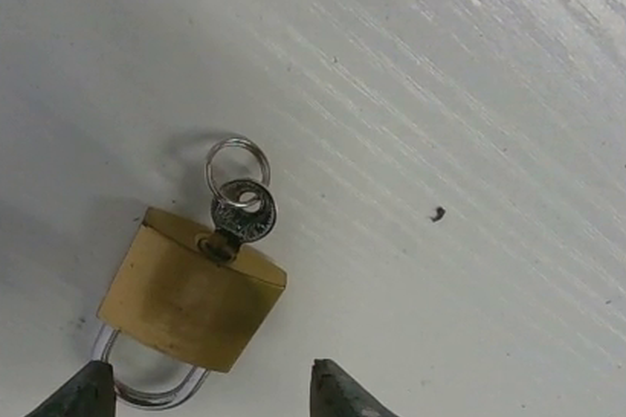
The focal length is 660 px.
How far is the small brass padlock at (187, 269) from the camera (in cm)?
15.7
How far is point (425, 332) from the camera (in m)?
0.17
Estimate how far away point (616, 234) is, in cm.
15.3
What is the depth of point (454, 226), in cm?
15.4
